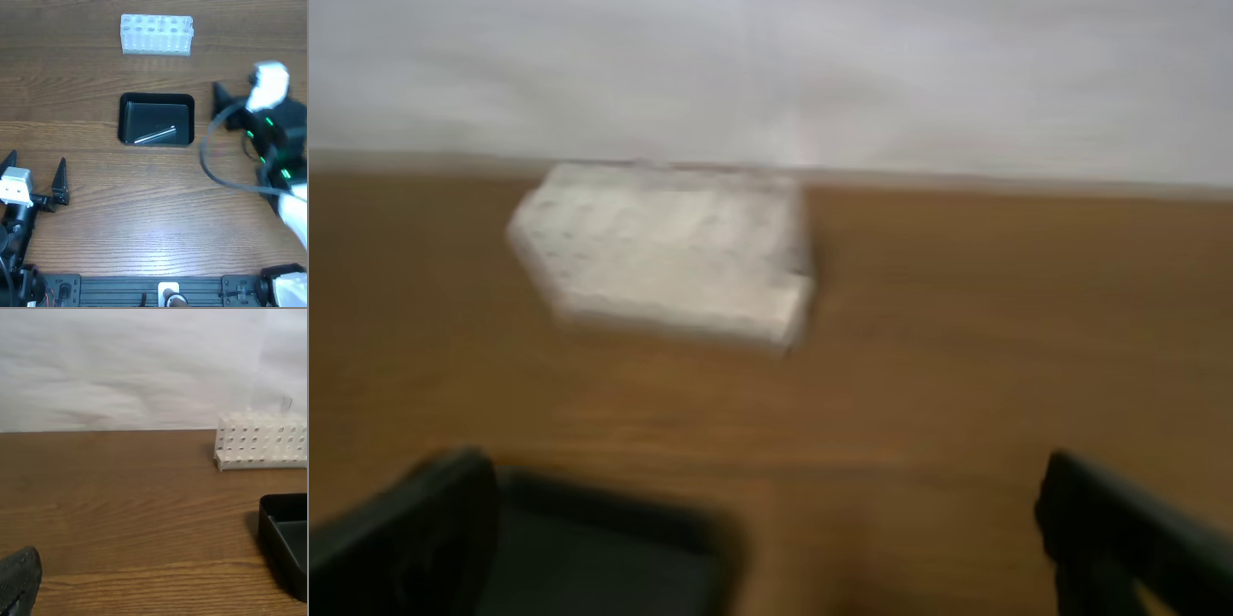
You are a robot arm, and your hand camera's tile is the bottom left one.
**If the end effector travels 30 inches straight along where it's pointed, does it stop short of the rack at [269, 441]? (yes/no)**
no

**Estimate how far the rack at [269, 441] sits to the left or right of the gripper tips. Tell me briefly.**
Close to 5.7 inches right.

